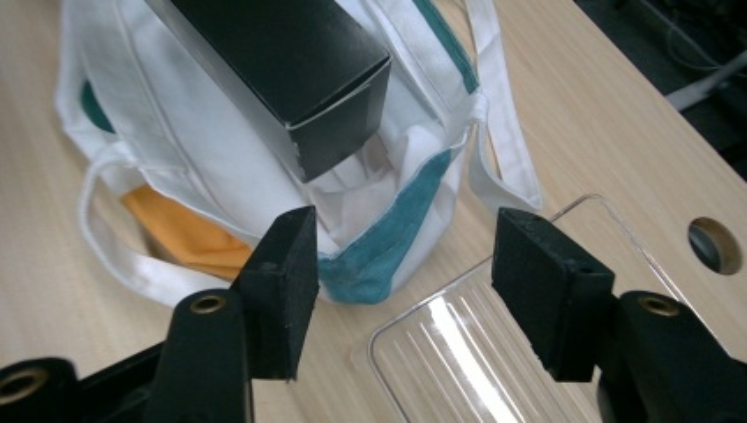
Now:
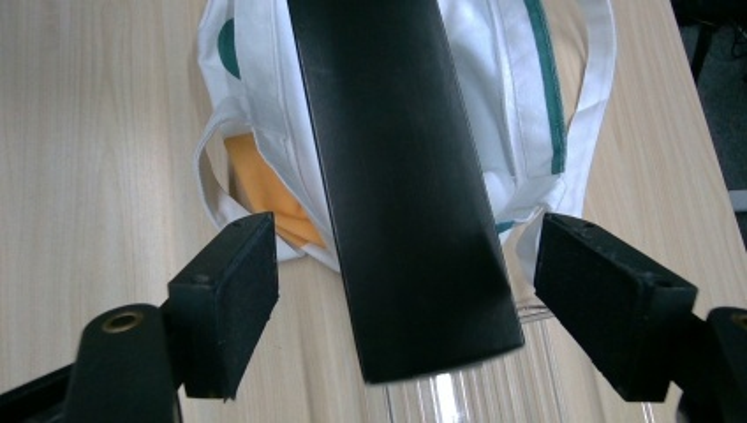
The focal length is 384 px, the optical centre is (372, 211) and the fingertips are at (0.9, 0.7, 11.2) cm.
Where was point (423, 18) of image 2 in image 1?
out of view
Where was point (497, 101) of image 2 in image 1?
[388, 50]
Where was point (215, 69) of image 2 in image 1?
[86, 132]
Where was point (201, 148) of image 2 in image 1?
[87, 206]
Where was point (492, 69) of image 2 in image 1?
[370, 25]
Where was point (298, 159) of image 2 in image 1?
[207, 186]
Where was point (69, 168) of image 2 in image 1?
out of view
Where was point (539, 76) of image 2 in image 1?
[417, 11]
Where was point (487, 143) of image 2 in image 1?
[399, 103]
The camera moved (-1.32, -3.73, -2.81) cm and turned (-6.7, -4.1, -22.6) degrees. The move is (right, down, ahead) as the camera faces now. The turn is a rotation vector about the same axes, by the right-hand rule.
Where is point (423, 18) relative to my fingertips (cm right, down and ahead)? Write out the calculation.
Same point in image 1: out of view, so can't triangulate
Depth ~ 12.2 cm
Right of the camera = (x - centre x) * depth / focal length = (423 - 372) * 12.2 / 384 = 1.6 cm
Down from the camera = (y - centre y) * depth / focal length = (18 - 211) * 12.2 / 384 = -6.1 cm
From the fingertips = (right, down, depth) - fingertips = (1.6, -6.1, 12.2) - (0.9, 0.7, 11.2) = (0.7, -6.8, 1.0) cm
If I closed now, would that point be between the fingertips? no
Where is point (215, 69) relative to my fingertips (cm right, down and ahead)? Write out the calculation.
Same point in image 1: (86, 132)
Lens distortion: small
Without the rotation = (86, 132) rotated by (6.7, 4.1, 22.6) degrees = (174, -11)
Disparity in y = -11 - 69 = -80 px
Pixels from centre = -11 - 211 = -222 px
Depth = (focal length * move down - pixels from centre * move ahead) / disparity = (384 * (-3.73) - (-222) * (-2.81)) / (-80) = (-1432.32 - 623.82) / (-80) = -2056.14 / (-80) = 25.7 cm
Right of the camera = (x - centre x) * depth / focal length = (215 - 372) * 25.7 / 384 = -10.5 cm
Down from the camera = (y - centre y) * depth / focal length = (69 - 211) * 25.7 / 384 = -9.5 cm
From the fingertips = (right, down, depth) - fingertips = (-10.5, -9.5, 25.7) - (0.9, 0.7, 11.2) = (-11.4, -10.2, 14.5) cm
If I closed now, would that point be between the fingertips? no
